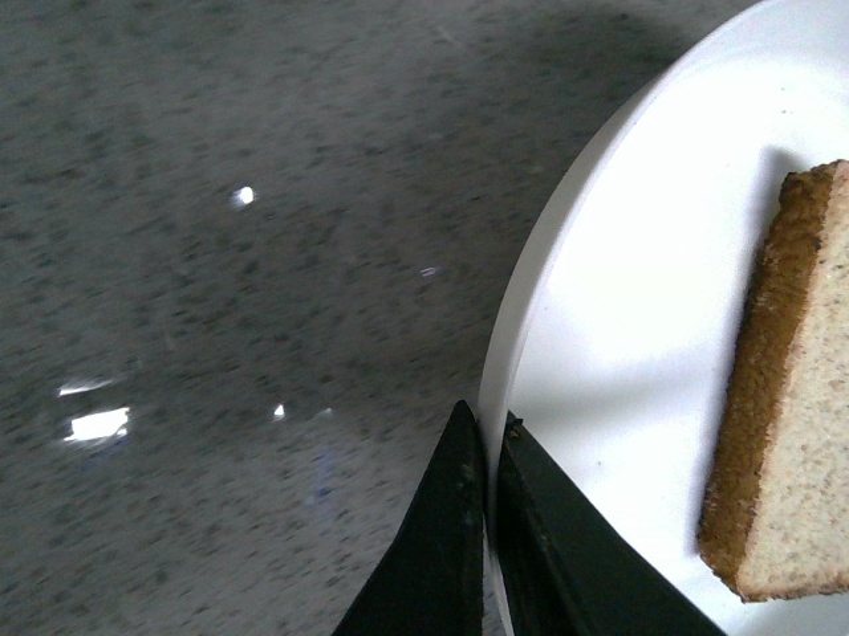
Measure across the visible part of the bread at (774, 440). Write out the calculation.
True size ≈ 9.7 cm
Edges: (774, 221), (774, 596)
Size in the image = 596 - 221 = 375 px
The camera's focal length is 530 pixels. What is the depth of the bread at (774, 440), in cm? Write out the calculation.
Distance from the camera = focal length · true size / size in the image = 530 · 9.7 / 375 = 13.7 cm
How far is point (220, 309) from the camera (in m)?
0.134
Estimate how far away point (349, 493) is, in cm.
15.3
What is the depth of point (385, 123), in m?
0.147
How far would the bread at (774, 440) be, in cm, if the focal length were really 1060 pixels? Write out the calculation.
Distance from the camera = focal length · true size / size in the image = 1060 · 9.7 / 375 = 27.4 cm
